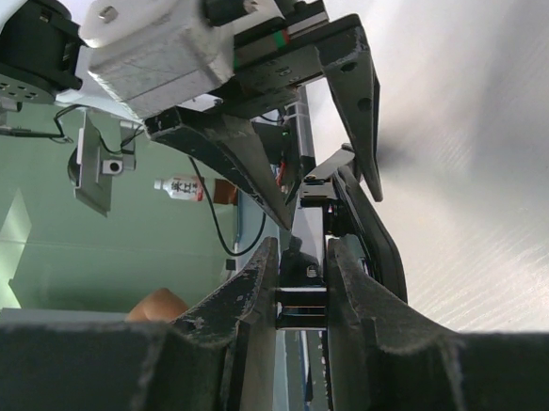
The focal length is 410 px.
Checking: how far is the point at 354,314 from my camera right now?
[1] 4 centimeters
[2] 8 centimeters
2
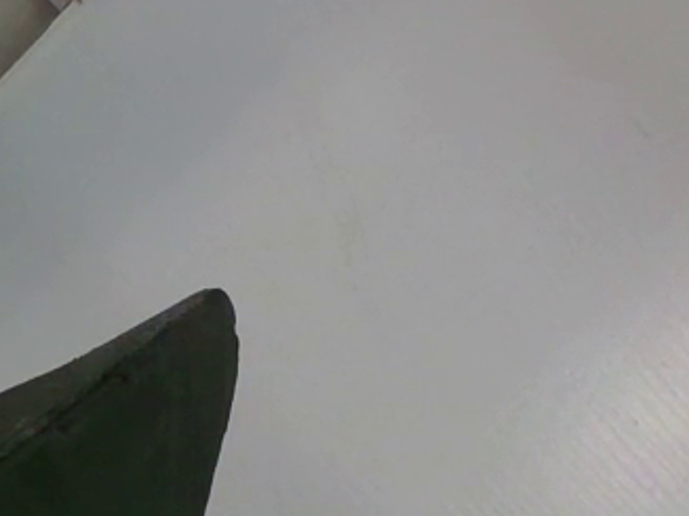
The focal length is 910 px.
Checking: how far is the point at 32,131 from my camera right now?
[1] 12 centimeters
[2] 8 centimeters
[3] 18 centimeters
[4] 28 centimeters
4
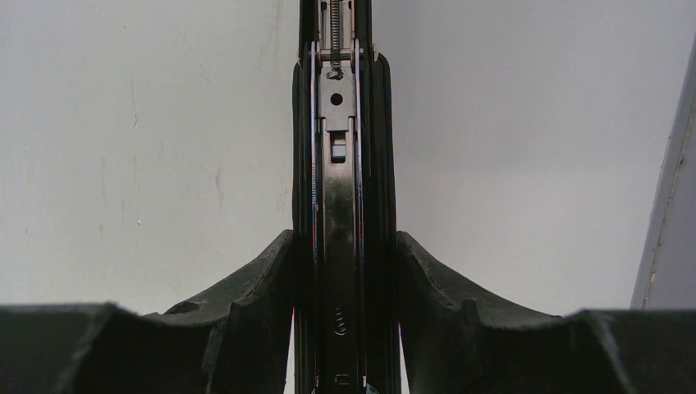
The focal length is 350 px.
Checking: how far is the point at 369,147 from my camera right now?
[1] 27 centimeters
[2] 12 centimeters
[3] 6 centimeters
2
